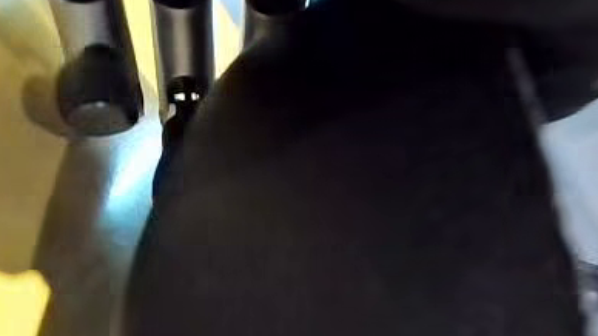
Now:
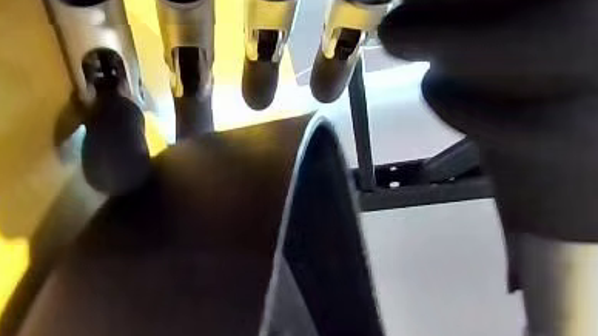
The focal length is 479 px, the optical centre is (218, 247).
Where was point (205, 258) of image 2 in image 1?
moved
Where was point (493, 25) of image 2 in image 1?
on the gripper
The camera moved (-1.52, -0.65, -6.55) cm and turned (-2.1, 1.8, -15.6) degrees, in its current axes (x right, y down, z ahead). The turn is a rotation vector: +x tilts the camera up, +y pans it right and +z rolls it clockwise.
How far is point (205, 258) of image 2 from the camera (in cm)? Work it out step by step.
Match in image 1: it moved, so can't triangulate
Depth ≈ 7.3 cm
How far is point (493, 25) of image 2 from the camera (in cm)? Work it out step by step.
Match in image 1: it moves with the camera, so can't triangulate
Depth ≈ 4.6 cm
